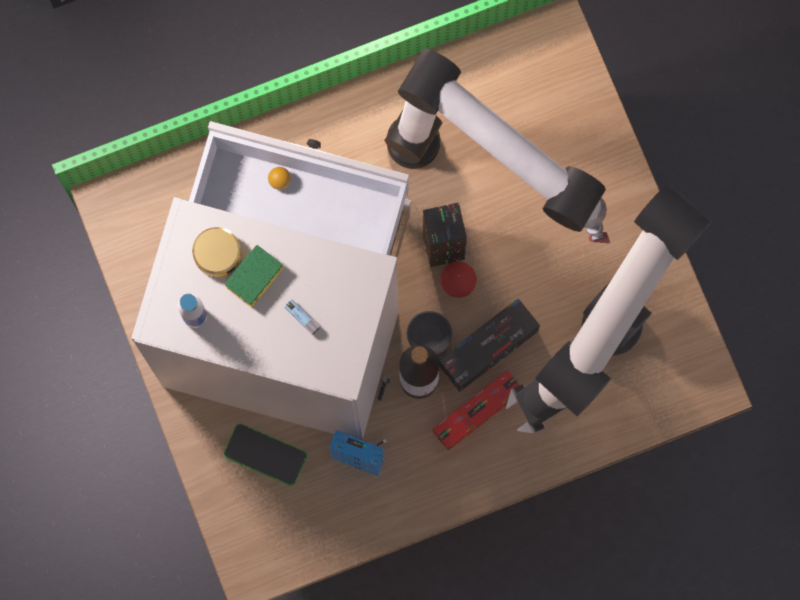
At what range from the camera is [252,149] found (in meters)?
4.50

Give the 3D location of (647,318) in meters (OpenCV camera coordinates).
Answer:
(0.477, 0.036, 4.776)

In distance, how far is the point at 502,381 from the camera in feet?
15.91

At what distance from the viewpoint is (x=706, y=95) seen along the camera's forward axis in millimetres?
5868

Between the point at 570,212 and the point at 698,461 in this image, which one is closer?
the point at 570,212

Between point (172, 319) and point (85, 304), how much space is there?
4.726 feet

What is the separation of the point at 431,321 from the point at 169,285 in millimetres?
701

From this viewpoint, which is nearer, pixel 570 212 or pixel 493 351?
pixel 570 212

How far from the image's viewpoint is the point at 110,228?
16.248 feet

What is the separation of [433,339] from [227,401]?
42.6 centimetres

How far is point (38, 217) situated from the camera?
5.82 meters

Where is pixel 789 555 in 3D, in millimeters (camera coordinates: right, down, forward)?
(890, 584, 5662)

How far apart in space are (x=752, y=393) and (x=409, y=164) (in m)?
1.23

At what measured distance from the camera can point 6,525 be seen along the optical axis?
5684 mm

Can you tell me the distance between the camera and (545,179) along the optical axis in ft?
14.61

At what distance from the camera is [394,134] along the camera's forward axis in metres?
4.86

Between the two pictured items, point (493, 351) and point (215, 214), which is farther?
point (493, 351)
